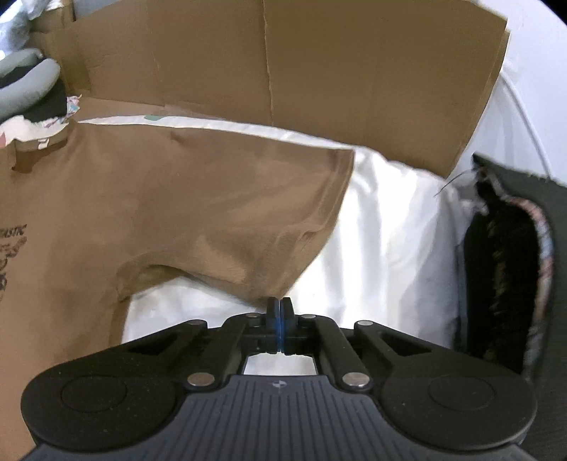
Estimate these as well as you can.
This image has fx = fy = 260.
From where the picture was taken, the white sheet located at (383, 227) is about one hundred ninety-seven millimetres away.
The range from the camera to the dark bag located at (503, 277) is one hundred twenty-five millimetres.
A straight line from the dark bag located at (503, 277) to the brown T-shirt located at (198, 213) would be two hundred thirty-three millimetres long.
